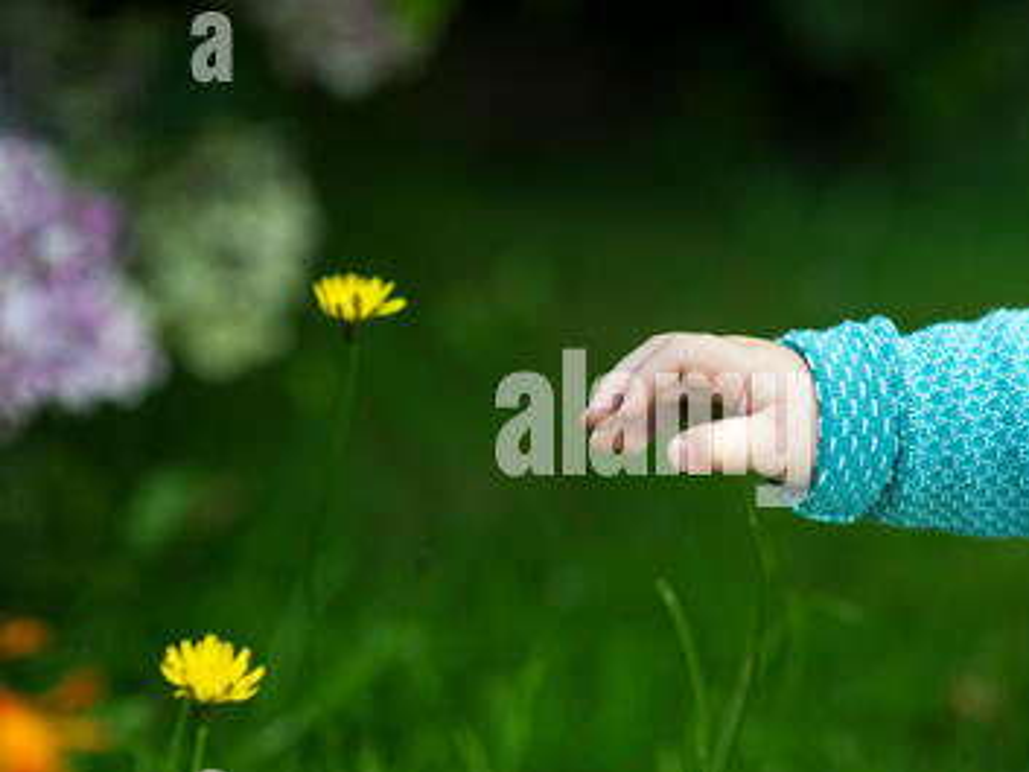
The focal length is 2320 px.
### For this image, determine the depth of the patterned sleeve cuff.
roughly 84.0 cm

### For this image, determine the depth of the yellow dandelion flower located at column 211, row 671.
roughly 78.1 cm

### Which is bigger, the patterned sleeve cuff or the yellow dandelion flower located at column 211, row 671?
the patterned sleeve cuff

